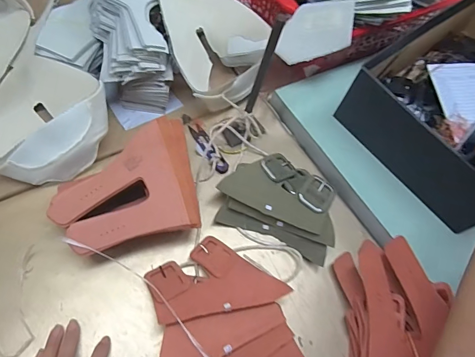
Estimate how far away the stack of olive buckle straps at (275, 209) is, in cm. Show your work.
Endpoints: (217, 188), (335, 237)
Physical span ≈ 18.0 cm
Span in pixels = √((335 - 217)² + (237 - 188)²) = 128 px
Focal length ≈ 360 px
Distance = focal length × physical span / span in pixels = 360 × 18.0 / 128 = 50.6 cm
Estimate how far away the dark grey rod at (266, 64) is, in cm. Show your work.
Endpoints: (282, 14), (246, 113)
Physical span ≈ 13.3 cm
Span in pixels = √((282 - 246)² + (113 - 14)²) = 105 px
Distance = focal length × physical span / span in pixels = 360 × 13.3 / 105 = 45.6 cm
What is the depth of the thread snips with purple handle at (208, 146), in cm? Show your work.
Endpoints: (188, 122), (224, 174)
Physical span ≈ 9.7 cm
Span in pixels = √((224 - 188)² + (174 - 122)²) = 63 px
Distance = focal length × physical span / span in pixels = 360 × 9.7 / 63 = 55.4 cm
